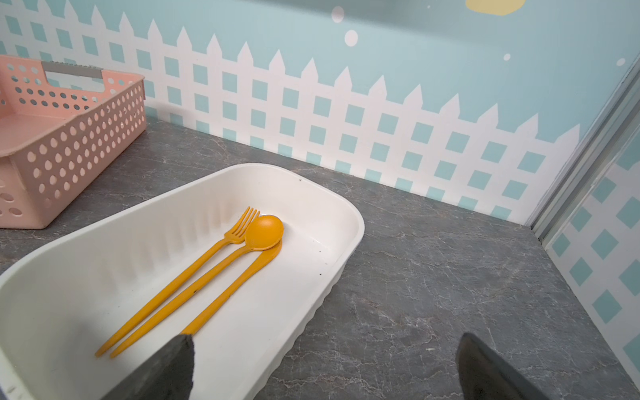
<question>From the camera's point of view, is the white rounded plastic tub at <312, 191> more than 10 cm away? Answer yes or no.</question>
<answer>yes</answer>
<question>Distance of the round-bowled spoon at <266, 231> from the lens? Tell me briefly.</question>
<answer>Roughly 29.5 cm.</answer>
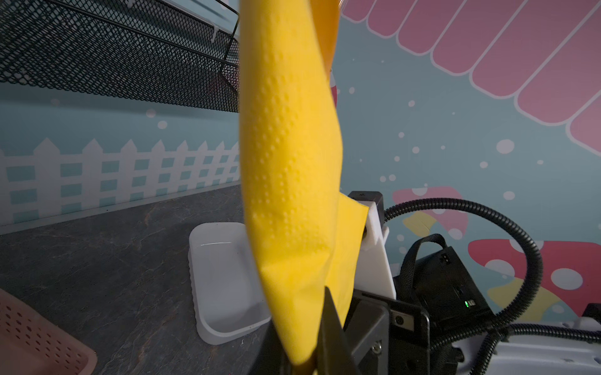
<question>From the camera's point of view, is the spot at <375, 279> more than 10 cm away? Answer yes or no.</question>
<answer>yes</answer>
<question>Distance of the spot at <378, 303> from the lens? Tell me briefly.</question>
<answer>Roughly 16.1 cm.</answer>
